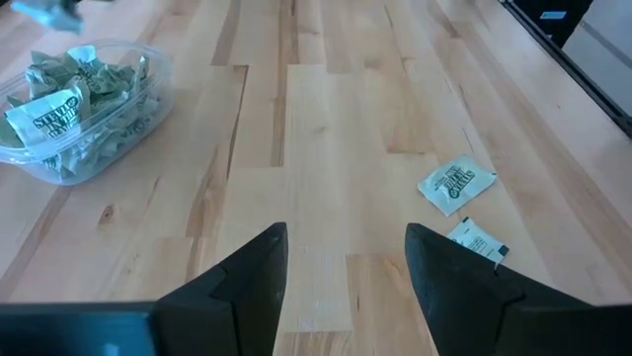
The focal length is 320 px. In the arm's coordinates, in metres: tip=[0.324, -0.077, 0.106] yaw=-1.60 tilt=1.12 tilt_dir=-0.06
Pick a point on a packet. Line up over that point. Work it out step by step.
Packet: pixel (459, 179)
Spot straight below the gripper: (327, 336)
Gap right in the image: about 0.107 m
Gap up in the image: about 0.115 m
Image right, in the arm's axes = (cos(yaw), sin(yaw)) = (cos(-1.60), sin(-1.60)) = (-0.029, -1.000)
Image up, in the arm's axes = (-sin(yaw), cos(yaw)) = (1.000, -0.029)
Move = gap right * image right + gap up * image up = 0.107 * (-0.029, -1.000) + 0.115 * (1.000, -0.029) = (0.112, -0.110) m
Target = tip + move = (0.324, -0.077) + (0.112, -0.110) = (0.436, -0.187) m
Distance to move = sqrt(0.112^2 + (-0.110)^2) = 0.157 m
Lined up already (within 0.02 m)? 0.157 >= 0.02, so no
